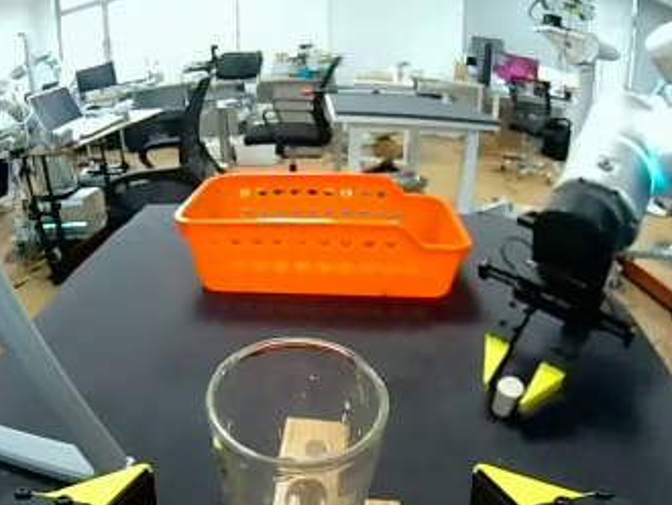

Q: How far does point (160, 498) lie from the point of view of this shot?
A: 0.23 m
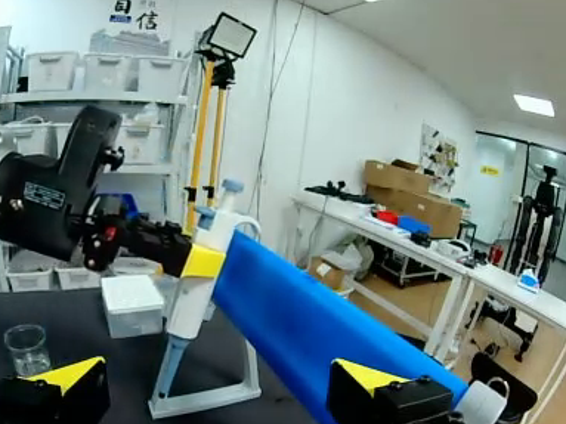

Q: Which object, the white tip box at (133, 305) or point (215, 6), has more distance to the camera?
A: point (215, 6)
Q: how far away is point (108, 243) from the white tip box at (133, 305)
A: 0.35 m
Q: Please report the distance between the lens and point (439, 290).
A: 3.15 m
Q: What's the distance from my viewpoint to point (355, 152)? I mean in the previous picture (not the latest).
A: 1.83 m
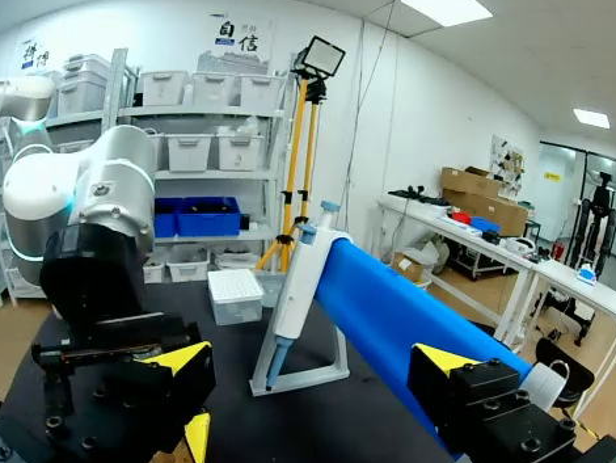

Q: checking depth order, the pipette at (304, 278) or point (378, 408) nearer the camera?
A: the pipette at (304, 278)
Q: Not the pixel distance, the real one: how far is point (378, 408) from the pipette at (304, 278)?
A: 0.27 m
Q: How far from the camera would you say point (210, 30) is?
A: 1.77 m
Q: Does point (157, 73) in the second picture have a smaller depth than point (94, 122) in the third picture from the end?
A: yes
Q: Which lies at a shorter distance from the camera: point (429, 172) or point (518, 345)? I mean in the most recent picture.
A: point (518, 345)
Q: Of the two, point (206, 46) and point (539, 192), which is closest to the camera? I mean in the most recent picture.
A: point (206, 46)
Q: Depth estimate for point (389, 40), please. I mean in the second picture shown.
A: 3.05 m
